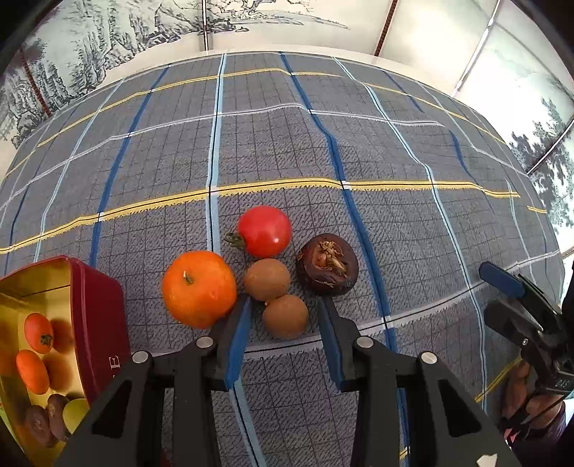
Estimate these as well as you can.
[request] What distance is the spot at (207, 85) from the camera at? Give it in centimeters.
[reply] 22cm or so.
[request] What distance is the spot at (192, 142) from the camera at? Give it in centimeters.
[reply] 17cm or so.
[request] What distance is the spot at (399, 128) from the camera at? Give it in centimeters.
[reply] 22cm or so.
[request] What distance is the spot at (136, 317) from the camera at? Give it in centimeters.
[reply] 11cm or so.
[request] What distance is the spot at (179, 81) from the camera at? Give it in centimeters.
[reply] 23cm or so.
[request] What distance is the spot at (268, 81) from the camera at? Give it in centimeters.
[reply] 23cm or so.
